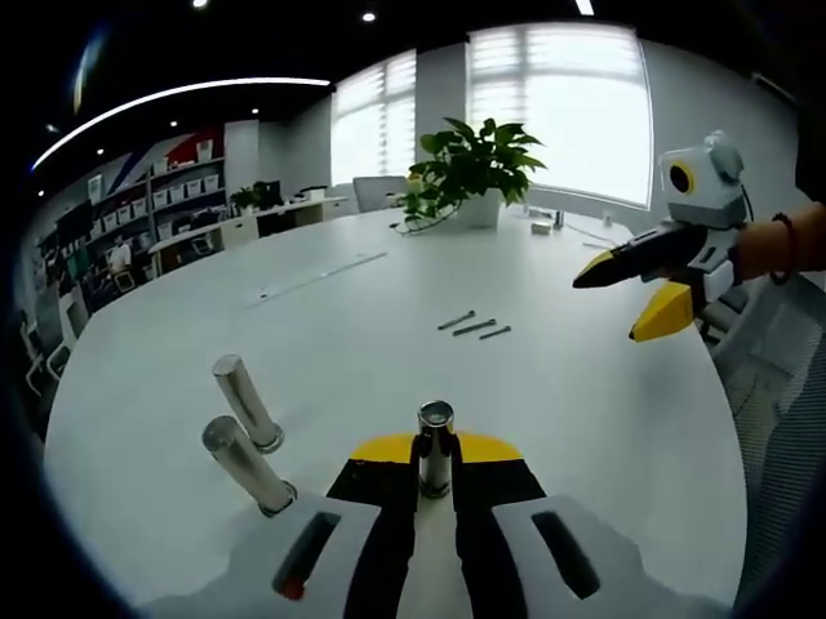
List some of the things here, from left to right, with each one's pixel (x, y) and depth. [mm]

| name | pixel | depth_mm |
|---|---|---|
| gray office chair | [371, 192] | 1582 |
| green potted plant | [469, 174] | 705 |

